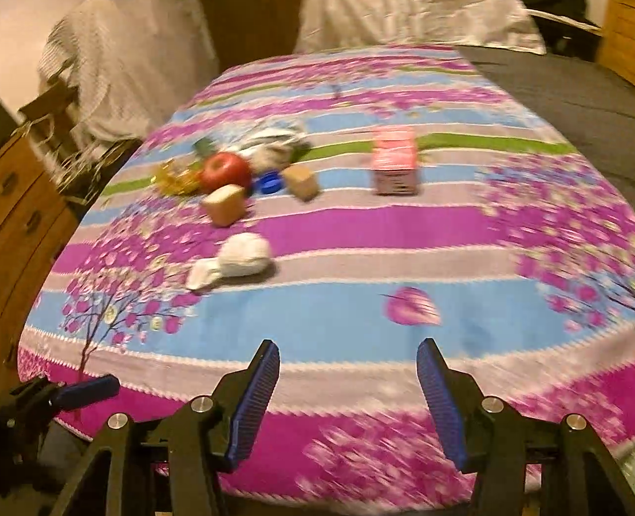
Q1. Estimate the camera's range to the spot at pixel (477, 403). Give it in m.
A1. Approximately 0.074 metres.

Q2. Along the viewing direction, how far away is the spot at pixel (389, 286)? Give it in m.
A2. Approximately 0.272 metres.

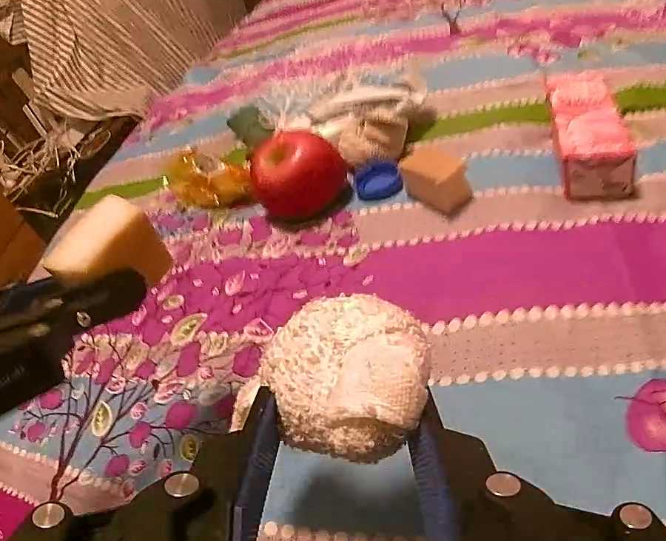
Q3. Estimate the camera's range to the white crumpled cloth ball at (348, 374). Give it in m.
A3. Approximately 0.111 metres.

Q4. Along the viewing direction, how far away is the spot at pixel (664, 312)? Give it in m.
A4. Approximately 0.205 metres.

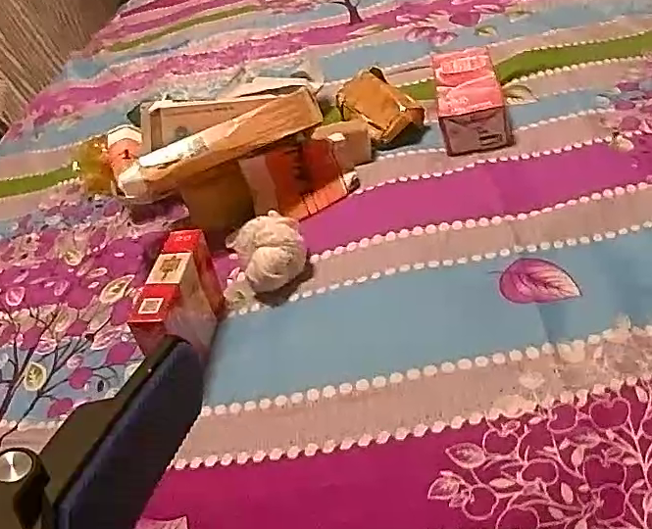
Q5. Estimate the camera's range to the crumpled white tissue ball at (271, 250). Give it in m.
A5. Approximately 0.394 metres.

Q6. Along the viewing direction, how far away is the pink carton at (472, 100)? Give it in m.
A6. Approximately 0.476 metres.

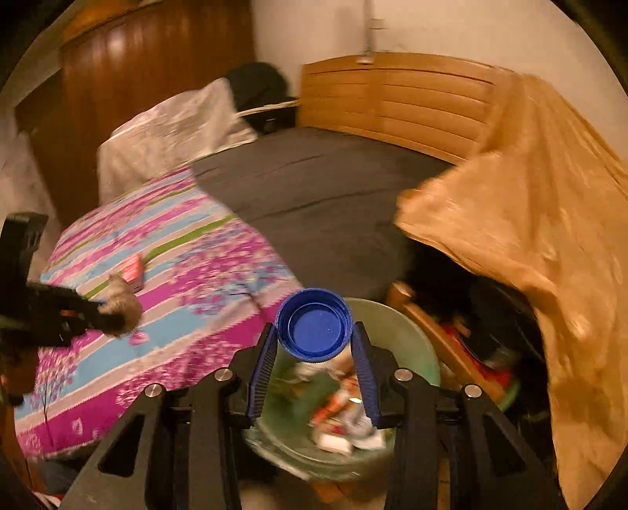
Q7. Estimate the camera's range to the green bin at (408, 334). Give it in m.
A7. Approximately 0.342 metres.

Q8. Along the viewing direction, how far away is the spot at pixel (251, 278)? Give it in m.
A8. Approximately 0.495 metres.

